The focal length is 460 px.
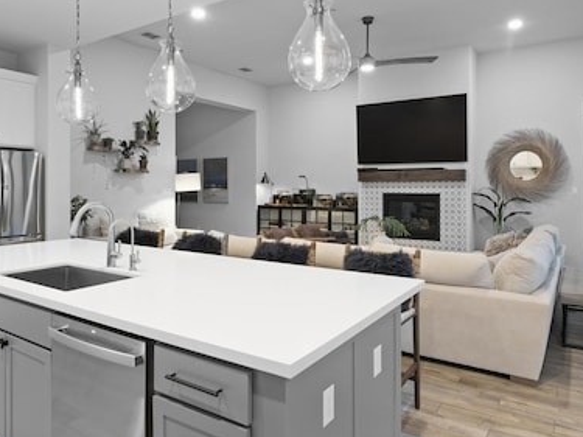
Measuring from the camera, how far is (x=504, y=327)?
2995 mm

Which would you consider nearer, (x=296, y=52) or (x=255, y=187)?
(x=296, y=52)

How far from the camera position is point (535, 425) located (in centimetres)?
250

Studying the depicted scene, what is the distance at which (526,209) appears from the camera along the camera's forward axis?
6358 millimetres

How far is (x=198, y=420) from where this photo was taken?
4.48ft

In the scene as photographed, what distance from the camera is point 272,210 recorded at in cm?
819

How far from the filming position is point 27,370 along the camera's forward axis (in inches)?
75.1

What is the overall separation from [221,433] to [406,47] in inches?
239

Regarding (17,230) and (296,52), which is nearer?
(296,52)

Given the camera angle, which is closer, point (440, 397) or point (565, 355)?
point (440, 397)

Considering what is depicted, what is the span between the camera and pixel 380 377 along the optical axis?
5.81ft

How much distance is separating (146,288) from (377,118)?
5.58 meters

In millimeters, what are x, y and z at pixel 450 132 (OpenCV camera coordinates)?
(2181, -1188, 6331)

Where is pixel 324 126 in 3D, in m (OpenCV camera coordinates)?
(0.57, -1.62, 8.04)

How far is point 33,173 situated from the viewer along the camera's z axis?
4.61 m

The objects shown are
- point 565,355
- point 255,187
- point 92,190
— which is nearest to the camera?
point 565,355

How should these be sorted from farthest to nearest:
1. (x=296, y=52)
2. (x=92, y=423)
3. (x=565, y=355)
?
(x=565, y=355)
(x=296, y=52)
(x=92, y=423)

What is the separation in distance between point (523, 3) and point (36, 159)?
206 inches

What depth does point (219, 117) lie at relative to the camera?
8.71m

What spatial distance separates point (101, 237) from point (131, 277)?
322 centimetres

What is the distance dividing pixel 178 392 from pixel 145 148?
524cm

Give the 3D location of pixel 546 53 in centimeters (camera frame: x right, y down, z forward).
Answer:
(343, -223, 613)

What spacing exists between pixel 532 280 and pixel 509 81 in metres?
4.39
